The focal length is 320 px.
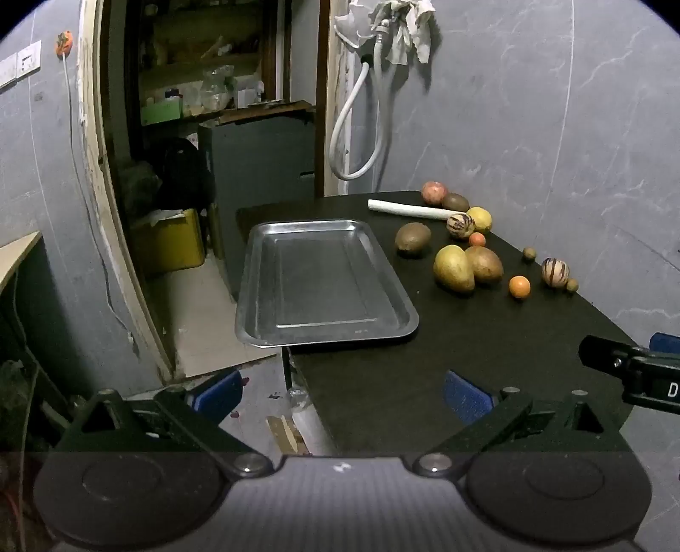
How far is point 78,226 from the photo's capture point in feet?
2.096

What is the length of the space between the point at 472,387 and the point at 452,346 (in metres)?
0.234

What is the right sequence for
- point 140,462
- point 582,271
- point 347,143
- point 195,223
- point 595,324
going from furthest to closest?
point 195,223 > point 347,143 > point 582,271 > point 595,324 > point 140,462

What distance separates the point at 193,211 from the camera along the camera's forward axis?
1562mm

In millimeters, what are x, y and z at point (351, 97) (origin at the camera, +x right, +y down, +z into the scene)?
(16, -516, 710)

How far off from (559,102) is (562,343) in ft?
1.322

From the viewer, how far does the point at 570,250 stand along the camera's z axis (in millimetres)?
450

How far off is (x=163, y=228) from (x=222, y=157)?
0.692 m

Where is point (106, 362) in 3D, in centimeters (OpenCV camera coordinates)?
(-87.7, 25.1, 89.5)

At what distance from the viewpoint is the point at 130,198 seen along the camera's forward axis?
4.212 feet

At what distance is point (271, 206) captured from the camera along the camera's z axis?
64.1 cm

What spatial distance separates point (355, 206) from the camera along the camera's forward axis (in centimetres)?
66.1

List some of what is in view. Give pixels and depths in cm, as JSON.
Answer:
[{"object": "apple", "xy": [434, 192], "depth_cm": 67.6}, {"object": "white stick", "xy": [410, 209], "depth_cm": 61.9}, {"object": "black table", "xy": [468, 340], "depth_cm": 34.8}, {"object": "lemon", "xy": [480, 219], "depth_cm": 55.9}, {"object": "kiwi", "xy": [412, 239], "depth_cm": 47.4}, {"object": "white hose", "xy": [336, 131], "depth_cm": 73.5}]

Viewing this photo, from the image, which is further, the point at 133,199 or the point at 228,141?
the point at 133,199

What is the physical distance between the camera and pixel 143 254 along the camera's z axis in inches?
59.96

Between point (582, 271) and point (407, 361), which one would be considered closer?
point (407, 361)

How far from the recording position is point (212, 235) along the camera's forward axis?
5.194ft

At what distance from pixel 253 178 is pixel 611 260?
1223 millimetres
